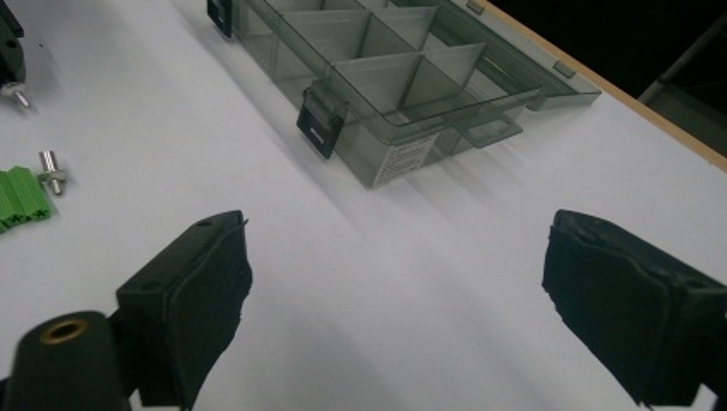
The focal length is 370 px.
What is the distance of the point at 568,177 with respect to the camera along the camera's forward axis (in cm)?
24.7

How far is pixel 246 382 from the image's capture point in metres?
0.119

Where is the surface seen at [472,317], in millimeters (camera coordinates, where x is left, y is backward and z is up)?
(-46, -157, -47)

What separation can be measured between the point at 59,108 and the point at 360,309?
0.164 metres

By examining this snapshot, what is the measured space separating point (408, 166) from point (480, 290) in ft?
0.233

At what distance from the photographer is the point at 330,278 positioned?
15.1cm

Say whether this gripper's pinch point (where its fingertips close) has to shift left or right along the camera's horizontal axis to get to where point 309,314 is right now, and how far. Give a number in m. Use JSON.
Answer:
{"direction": "left", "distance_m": 0.029}

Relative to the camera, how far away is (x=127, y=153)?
0.164 meters

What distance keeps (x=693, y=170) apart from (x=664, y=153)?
0.082 feet

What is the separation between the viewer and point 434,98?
0.213 metres

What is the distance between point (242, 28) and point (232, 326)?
20.4cm

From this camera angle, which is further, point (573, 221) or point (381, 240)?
point (381, 240)

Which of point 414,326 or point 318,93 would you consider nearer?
point 414,326

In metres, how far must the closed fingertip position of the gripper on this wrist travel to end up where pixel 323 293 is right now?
0.050

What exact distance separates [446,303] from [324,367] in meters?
0.059

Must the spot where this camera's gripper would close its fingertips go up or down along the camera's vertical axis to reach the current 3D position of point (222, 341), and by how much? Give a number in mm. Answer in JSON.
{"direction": "down", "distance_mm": 22}

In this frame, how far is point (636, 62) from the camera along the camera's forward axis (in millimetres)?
1613

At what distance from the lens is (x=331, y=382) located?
0.126 m

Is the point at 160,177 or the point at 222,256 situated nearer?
the point at 222,256

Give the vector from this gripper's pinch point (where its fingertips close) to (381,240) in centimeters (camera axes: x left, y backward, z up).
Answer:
(0.0, -5.9, -1.0)

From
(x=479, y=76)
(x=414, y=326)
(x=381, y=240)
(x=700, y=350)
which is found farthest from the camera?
(x=479, y=76)

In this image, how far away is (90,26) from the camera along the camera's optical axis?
21.3 cm

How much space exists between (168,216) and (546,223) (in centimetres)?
19.2

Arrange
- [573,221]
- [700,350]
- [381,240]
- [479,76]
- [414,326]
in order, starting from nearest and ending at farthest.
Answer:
1. [700,350]
2. [573,221]
3. [414,326]
4. [381,240]
5. [479,76]

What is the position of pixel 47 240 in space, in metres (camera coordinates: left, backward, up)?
(0.111, -0.130, -0.012)

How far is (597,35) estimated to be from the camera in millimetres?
1668

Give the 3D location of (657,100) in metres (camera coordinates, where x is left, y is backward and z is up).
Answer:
(-1.084, -1.361, 0.388)
